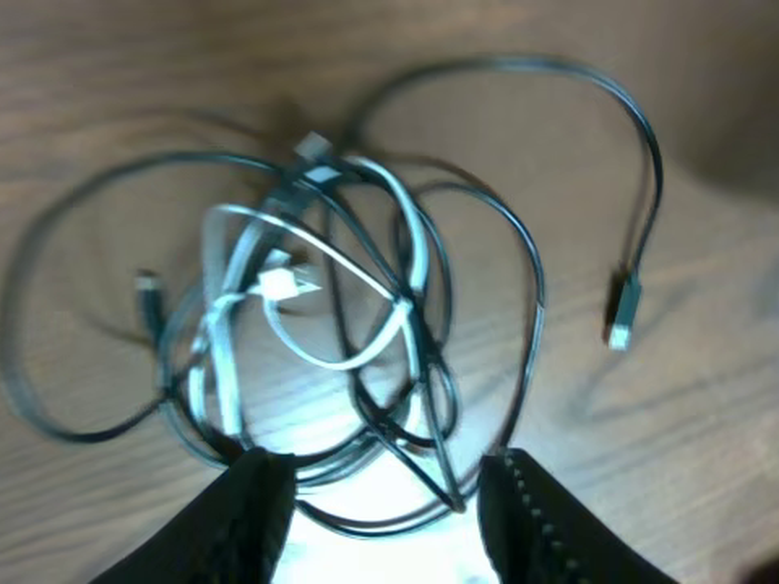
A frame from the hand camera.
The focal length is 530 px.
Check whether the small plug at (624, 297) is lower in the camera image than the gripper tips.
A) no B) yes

A)

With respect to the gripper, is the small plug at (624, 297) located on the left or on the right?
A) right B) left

A)

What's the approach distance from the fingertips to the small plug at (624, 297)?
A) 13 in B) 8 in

B)

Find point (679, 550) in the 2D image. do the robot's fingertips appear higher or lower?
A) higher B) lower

A)

